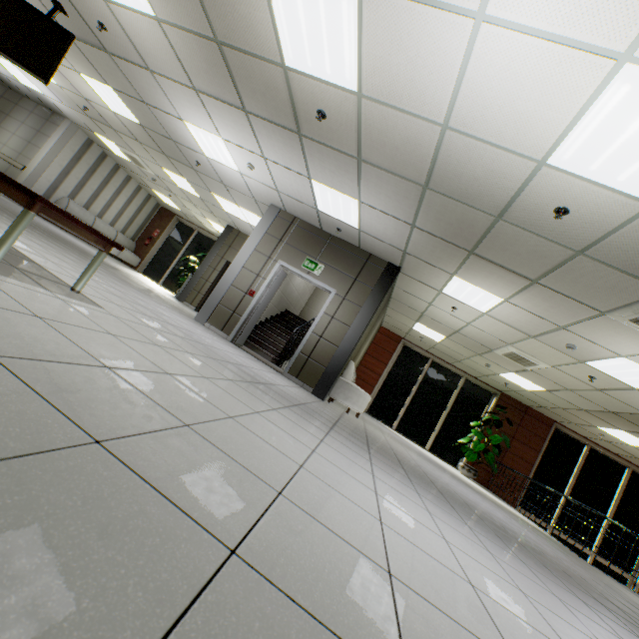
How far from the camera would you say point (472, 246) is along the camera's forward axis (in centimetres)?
485

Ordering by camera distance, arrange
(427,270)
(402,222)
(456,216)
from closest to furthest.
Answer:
(456,216) < (402,222) < (427,270)

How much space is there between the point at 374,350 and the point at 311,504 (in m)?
11.6

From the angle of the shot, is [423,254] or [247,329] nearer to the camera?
[423,254]

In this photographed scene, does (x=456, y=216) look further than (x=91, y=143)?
No

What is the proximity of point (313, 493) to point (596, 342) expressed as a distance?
611 cm

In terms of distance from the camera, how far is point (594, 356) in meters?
5.84

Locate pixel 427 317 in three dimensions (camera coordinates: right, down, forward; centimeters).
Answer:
(301, -7, 888)

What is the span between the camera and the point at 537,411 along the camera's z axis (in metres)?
11.6

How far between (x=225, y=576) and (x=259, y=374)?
389cm

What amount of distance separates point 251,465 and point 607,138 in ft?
11.7

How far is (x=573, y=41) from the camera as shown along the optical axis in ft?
7.16

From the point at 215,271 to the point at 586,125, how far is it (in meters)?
10.6

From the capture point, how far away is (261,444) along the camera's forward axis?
1740 millimetres

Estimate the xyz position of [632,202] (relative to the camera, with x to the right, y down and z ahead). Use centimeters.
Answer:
(287, -108, 293)

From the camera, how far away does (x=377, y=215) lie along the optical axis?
218 inches

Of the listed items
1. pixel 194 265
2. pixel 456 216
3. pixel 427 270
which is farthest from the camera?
pixel 194 265

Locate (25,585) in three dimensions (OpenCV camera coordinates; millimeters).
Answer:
(-450, 407, 489)

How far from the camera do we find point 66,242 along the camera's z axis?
726 cm

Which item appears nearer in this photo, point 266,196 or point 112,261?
point 266,196

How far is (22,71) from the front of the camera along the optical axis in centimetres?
892

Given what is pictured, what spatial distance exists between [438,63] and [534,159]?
1.28 m

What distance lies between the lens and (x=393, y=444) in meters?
6.36
